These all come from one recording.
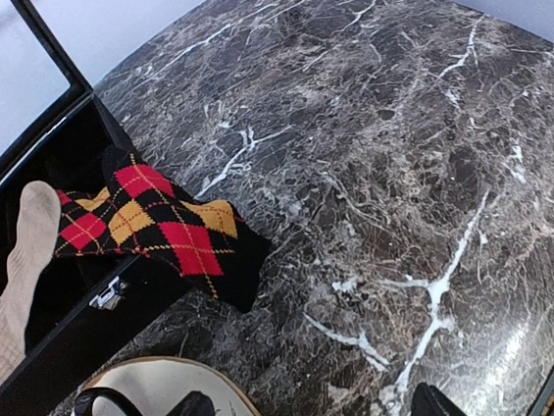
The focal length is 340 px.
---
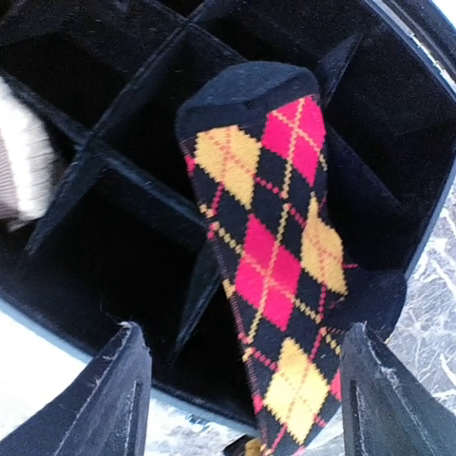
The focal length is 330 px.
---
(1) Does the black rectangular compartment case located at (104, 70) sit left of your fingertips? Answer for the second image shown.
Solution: Yes
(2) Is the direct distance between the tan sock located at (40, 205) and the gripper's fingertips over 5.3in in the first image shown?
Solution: Yes
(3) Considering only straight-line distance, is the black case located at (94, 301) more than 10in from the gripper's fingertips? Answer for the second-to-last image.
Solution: No
